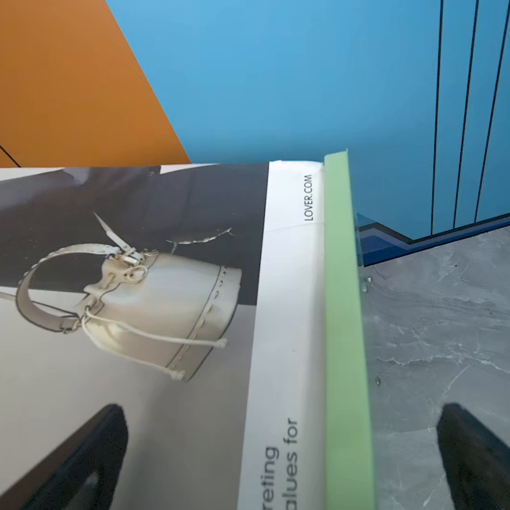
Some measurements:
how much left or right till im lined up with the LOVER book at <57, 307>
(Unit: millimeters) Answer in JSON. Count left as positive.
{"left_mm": 91}

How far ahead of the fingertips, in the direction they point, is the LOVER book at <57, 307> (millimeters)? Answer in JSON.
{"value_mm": 46}

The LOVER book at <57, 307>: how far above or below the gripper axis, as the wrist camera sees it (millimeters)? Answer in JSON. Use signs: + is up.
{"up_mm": 3}

